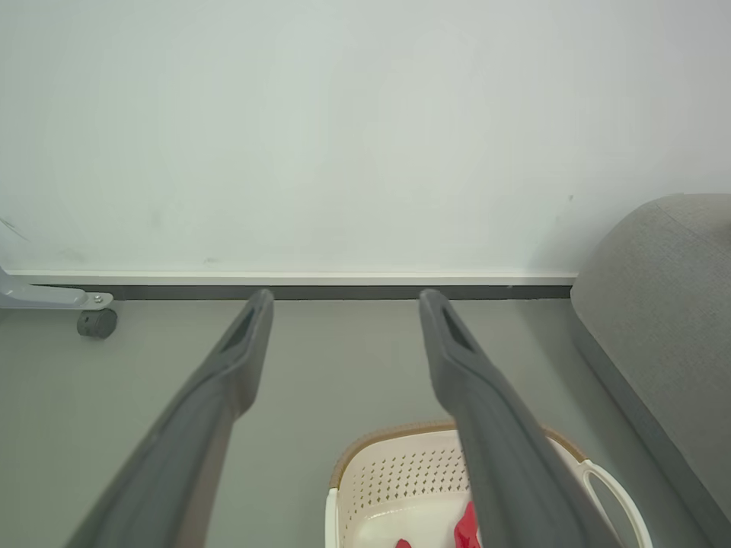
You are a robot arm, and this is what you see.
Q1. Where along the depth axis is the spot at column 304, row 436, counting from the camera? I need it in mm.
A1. Around 545 millimeters.

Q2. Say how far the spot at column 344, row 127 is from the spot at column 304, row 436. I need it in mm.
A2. Around 481 millimeters.

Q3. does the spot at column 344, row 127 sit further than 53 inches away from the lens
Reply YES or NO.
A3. NO.

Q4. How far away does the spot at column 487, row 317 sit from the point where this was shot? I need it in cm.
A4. Around 79.4 centimeters.

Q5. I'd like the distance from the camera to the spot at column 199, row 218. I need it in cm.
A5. Around 63.2 centimeters.

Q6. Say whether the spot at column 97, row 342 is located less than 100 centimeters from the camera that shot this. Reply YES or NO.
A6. YES.

